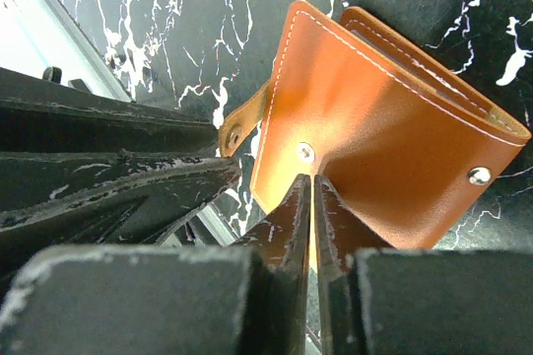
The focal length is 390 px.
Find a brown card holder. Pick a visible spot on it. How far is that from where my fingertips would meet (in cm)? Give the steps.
Where the fingertips would meet: pixel (313, 185), depth ~ 14.9 cm
Brown card holder: pixel (357, 108), depth ~ 12.3 cm
Ahead = object depth - fingertip depth = 12.3 - 14.9 = -2.6 cm
Right of the fingertips ~ 1.4 cm
Down from the fingertips ~ -2.8 cm
Straight-line distance = sqrt(ahead**2 + right**2 + down**2) = sqrt((-2.6)**2 + 1.4**2 + (-2.8)**2) = 4.1 cm
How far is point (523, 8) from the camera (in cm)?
9.9
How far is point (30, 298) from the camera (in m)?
0.032
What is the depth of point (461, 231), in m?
0.131
